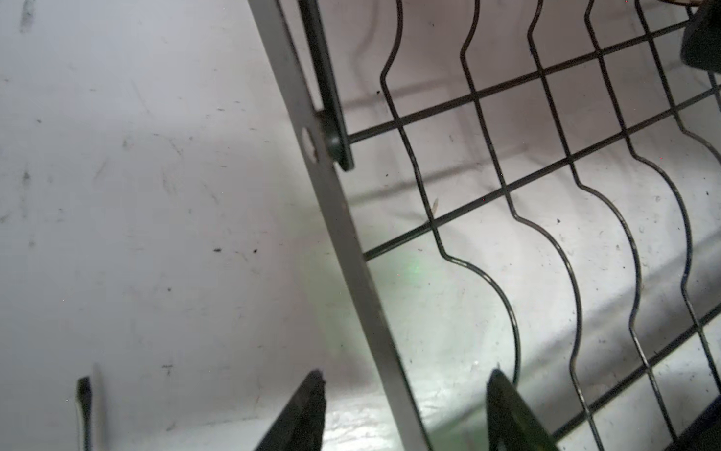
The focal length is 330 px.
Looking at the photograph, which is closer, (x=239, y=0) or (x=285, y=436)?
(x=285, y=436)

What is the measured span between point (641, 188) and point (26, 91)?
255 mm

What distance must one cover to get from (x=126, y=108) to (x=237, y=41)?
0.045 metres

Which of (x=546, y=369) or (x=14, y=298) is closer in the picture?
(x=14, y=298)

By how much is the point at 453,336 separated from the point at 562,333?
5.3cm

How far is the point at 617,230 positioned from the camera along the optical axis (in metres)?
0.147

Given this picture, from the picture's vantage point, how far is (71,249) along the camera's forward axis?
12.4cm

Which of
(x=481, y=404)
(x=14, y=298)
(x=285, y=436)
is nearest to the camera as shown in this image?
(x=285, y=436)

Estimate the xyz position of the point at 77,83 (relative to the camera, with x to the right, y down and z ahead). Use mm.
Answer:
(-97, -47, 124)

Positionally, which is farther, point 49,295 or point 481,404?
point 481,404

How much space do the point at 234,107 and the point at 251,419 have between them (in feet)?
0.356

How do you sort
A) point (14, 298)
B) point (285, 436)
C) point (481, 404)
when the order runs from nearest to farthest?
point (285, 436)
point (14, 298)
point (481, 404)

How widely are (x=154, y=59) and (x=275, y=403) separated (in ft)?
0.417

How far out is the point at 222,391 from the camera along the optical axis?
0.428ft

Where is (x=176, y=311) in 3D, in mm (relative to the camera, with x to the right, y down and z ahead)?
(-63, 28, 128)

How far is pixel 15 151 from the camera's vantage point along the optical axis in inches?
4.79

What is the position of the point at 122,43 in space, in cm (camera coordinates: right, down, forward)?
(-8.5, -6.2, 12.6)

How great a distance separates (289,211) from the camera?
0.440 ft

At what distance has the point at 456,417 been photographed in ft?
0.469

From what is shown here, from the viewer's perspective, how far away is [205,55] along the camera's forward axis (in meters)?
0.130

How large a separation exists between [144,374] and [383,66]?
0.136 m

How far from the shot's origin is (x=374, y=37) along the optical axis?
133 mm

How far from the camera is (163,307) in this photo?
12.8cm
